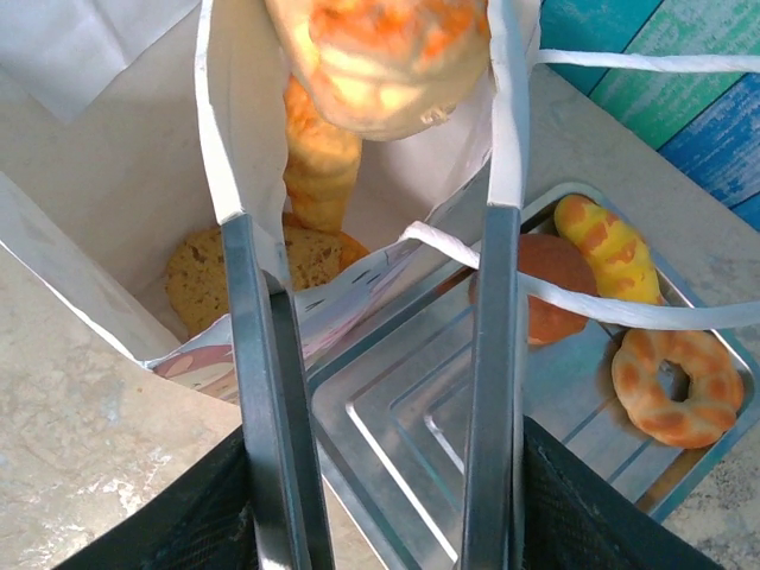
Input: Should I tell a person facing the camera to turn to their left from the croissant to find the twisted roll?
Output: Yes
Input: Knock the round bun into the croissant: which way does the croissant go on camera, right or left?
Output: Left
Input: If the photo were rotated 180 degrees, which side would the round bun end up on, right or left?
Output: Left
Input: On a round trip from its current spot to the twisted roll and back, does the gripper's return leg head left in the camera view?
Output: Yes
